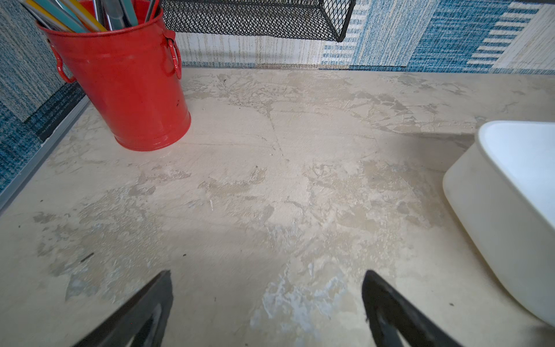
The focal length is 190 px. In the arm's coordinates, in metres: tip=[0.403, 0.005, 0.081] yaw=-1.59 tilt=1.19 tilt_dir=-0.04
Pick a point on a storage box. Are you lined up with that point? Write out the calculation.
Storage box: at (480, 210)
Going straight down, the gripper lands at: (263, 302)
Gap right in the image ≈ 0.181 m
Gap up in the image ≈ 0.056 m
Image right, in the arm's axes = (cos(yaw), sin(yaw)) = (cos(-1.59), sin(-1.59)) = (-0.019, -1.000)
Image up, in the arm's axes = (-sin(yaw), cos(yaw)) = (1.000, -0.019)
Move = gap right · image right + gap up · image up = 0.181 · (-0.019, -1.000) + 0.056 · (1.000, -0.019) = (0.053, -0.182) m
Target = tip + move = (0.403, 0.005) + (0.053, -0.182) = (0.456, -0.177) m
Distance to move = √(0.053² + (-0.182)²) = 0.190 m
Lined up (within 0.02 m)? 0.190 ≥ 0.02, so no
